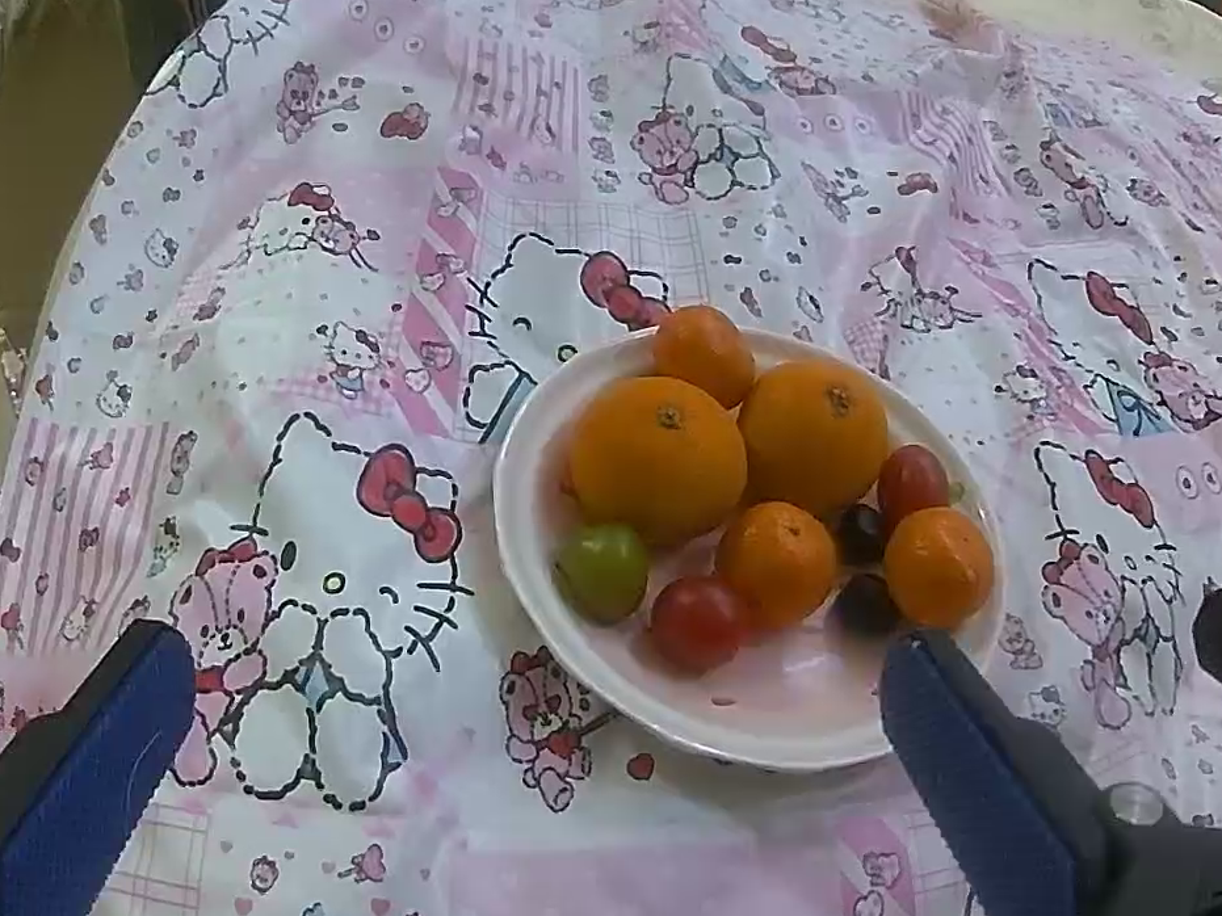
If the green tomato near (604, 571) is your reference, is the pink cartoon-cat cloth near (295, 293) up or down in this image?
Up.

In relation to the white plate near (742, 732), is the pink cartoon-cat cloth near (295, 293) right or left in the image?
Left.

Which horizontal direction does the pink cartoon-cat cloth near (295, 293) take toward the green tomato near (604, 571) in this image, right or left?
Right.

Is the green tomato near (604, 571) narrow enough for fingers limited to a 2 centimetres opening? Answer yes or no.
No.

